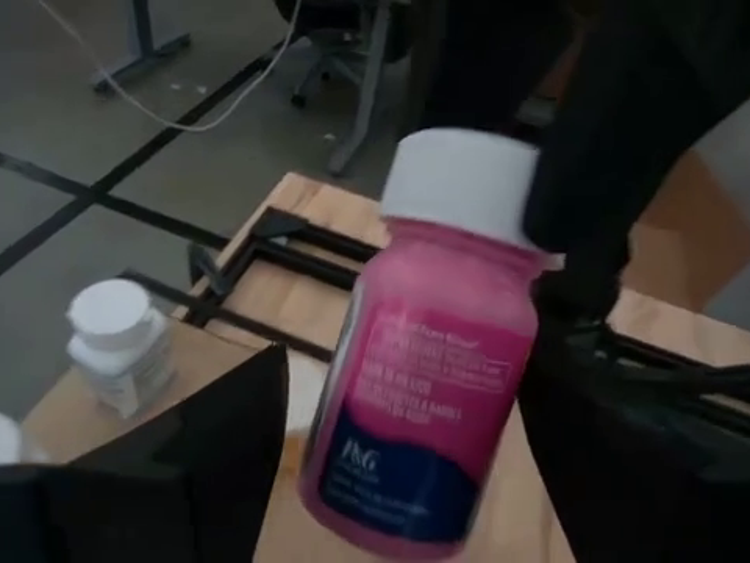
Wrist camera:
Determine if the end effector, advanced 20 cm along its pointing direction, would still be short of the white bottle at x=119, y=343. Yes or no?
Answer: No.
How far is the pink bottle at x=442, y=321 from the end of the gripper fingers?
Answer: I'd put it at 2.5 cm.
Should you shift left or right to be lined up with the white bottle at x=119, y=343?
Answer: Left, that's it.
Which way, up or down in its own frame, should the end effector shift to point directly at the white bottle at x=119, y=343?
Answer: The gripper should go down.
